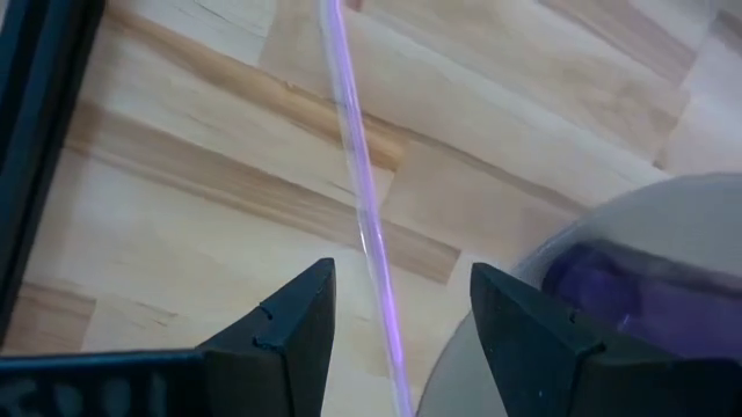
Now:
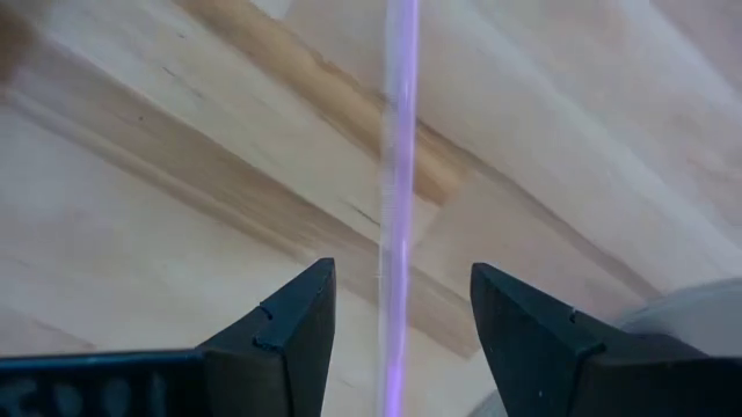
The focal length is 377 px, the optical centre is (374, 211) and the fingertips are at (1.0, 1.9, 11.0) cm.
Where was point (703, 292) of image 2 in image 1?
[625, 201]
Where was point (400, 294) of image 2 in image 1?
[379, 242]
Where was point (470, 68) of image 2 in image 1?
[393, 68]
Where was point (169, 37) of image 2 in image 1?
[186, 94]
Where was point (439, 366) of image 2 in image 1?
[422, 293]
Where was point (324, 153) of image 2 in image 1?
[302, 149]
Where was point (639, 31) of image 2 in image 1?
[518, 14]
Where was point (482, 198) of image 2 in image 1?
[425, 160]
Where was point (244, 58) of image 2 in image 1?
[236, 97]
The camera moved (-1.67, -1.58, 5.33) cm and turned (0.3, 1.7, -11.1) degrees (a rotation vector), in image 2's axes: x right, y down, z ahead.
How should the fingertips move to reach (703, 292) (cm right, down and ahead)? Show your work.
In image 1: (625, 201)
Lens distortion: small
Corrected for the turn = (625, 201) rotated by (-0.3, -1.7, 11.1) degrees = (606, 250)
Disparity in x = 606 − 703 = -97 px
Pixels from centre = 606 − 374 = 232 px
Depth = (focal length × move right − pixels from centre × move ahead) / disparity = (377 × (-1.67) − 232 × 5.33) / (-97) = (-629.59 − 1236.56) / (-97) = -1866.15 / (-97) = 19.2 cm
Right of the camera ≈ 17.0 cm
Down from the camera ≈ 4.2 cm
From the fingertips = (right, down, depth) − fingertips = (17.0, 4.2, 19.2) − (1.0, 1.9, 11.0) = (16.0, 2.3, 8.2) cm
Would closing now pinch that exact spot? no
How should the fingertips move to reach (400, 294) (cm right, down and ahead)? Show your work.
In image 1: (379, 242)
Lens distortion: small
Corrected for the turn = (379, 242) rotated by (-0.3, -1.7, 11.1) degrees = (362, 243)
Disparity in y = 243 − 294 = -51 px
Pixels from centre = 243 − 211 = 32 px
Depth = (focal length × move down − pixels from centre × move ahead) / disparity = (377 × (-1.58) − 32 × 5.33) / (-51) = (-595.66 − 170.56) / (-51) = -766.22 / (-51) = 15.0 cm
Right of the camera = (x − centre x) × depth / focal length = (400 − 374) × 15.0 / 377 = 1.0 cm
Down from the camera = (y − centre y) × depth / focal length = (294 − 211) × 15.0 / 377 = 3.3 cm
From the fingertips = (right, down, depth) − fingertips = (1.0, 3.3, 15.0) − (1.0, 1.9, 11.0) = (0.0, 1.4, 4.0) cm
Would closing now pinch that exact spot? no
